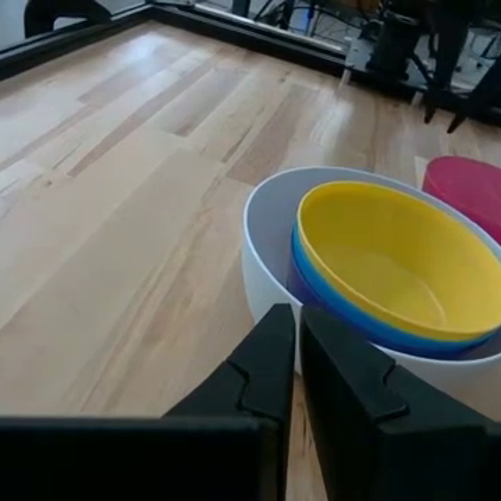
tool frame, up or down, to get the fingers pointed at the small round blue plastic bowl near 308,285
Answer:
For pointing at the small round blue plastic bowl near 308,285, the required vertical shift in the gripper frame is down.
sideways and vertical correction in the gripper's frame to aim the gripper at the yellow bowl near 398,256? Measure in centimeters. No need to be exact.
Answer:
The in-plane displacement from the gripper axis to the yellow bowl near 398,256 amounts to 8 cm to the right and 5 cm down.
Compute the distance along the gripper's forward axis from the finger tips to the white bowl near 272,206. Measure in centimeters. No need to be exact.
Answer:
About 16 cm along the axis.
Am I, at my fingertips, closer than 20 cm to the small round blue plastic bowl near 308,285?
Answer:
Yes
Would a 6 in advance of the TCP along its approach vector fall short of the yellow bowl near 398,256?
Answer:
Yes
